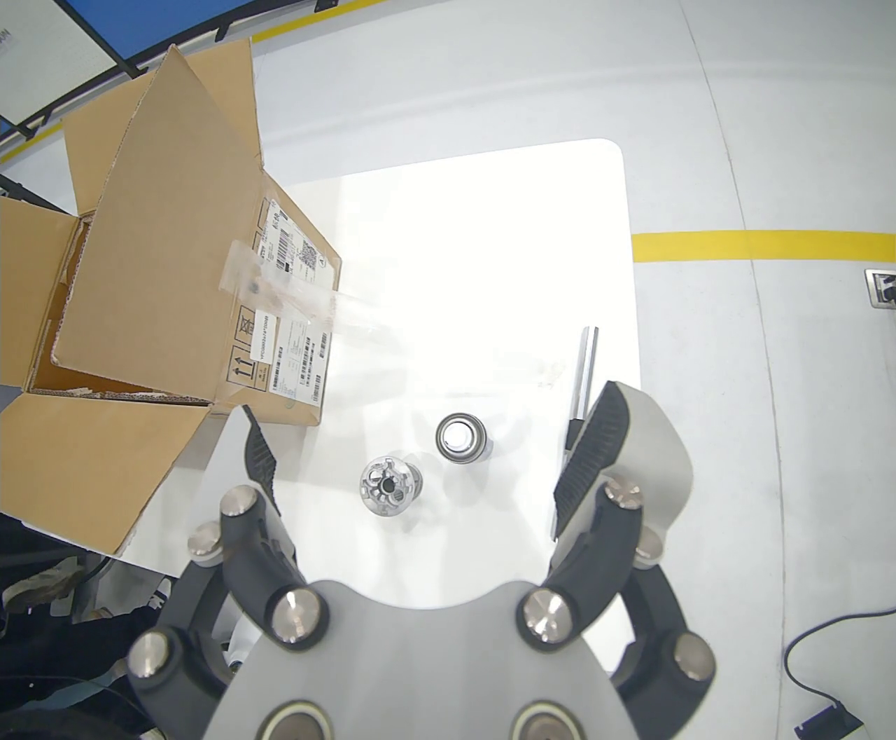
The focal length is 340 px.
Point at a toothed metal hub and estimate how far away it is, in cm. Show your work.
Position in the image: (388, 486)
Opposite edges: (368, 508), (407, 463)
Size in pixels = √((407 − 368)² + (508 − 463)²) = 60 px
Physical size ≈ 5.8 cm
Depth = focal length × physical size / size in pixels = 340 × 5.8 / 60 = 32.9 cm
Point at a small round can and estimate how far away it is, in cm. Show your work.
Position in the image: (460, 438)
Opposite edges: (453, 413), (469, 462)
Size in pixels = √((469 − 453)² + (462 − 413)²) = 52 px
Physical size ≈ 4.2 cm
Depth = focal length × physical size / size in pixels = 340 × 4.2 / 52 = 27.5 cm
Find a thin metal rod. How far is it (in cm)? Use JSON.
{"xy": [584, 373], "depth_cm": 36.0}
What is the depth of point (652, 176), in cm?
103.0
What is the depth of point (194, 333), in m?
0.249
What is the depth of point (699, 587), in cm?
74.5
